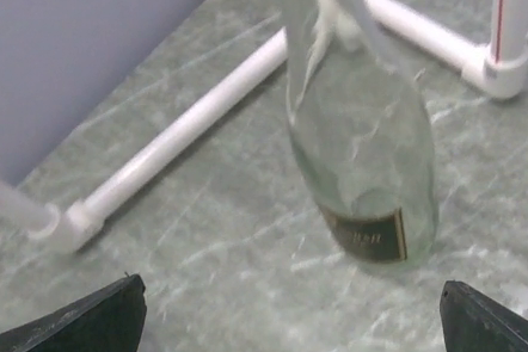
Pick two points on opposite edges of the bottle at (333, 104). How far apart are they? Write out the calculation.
Real size ≈ 7.0 cm
Edge pixels: (286, 111), (419, 93)
Size in the image = √((419 − 286)² + (111 − 93)²) = 134 px
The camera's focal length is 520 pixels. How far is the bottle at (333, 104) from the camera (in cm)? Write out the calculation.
Distance from the camera = focal length × real size / size in the image = 520 × 7.0 / 134 = 27.2 cm
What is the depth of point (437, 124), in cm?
44.9
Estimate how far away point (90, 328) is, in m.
0.114
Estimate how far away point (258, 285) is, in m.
0.428
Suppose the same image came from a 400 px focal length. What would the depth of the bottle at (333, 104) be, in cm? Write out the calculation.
Distance from the camera = focal length × real size / size in the image = 400 × 7.0 / 134 = 20.9 cm
